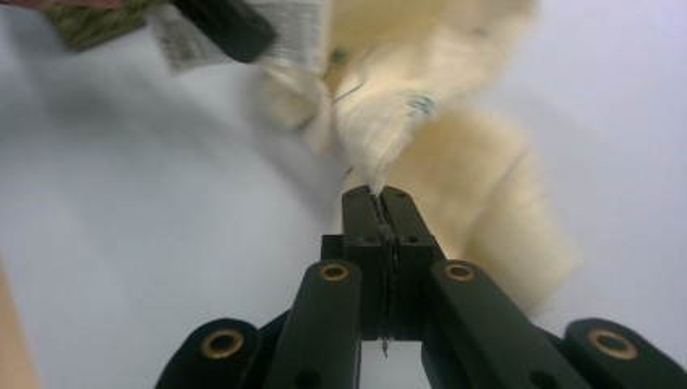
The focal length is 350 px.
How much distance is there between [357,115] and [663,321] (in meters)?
0.16

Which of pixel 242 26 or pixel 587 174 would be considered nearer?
pixel 242 26

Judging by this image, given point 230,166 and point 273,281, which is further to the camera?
point 230,166

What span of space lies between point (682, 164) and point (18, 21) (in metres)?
0.50

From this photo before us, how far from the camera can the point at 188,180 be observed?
203mm

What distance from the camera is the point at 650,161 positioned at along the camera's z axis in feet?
0.66

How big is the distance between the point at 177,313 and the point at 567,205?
20.4cm

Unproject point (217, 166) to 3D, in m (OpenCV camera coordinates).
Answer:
(-0.074, -0.017, 0.209)

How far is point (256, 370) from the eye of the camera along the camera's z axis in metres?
0.05

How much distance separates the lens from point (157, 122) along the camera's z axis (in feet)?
0.76

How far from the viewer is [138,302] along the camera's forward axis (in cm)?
16.5

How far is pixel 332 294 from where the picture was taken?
0.06 meters

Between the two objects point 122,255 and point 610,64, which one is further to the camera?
point 610,64

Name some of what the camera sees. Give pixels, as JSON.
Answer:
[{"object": "cloth", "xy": [454, 153]}]

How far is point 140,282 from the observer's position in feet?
0.56

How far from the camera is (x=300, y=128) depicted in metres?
0.22

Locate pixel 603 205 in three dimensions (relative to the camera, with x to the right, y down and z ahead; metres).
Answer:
(0.139, 0.006, 0.186)

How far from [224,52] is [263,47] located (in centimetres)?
1.9
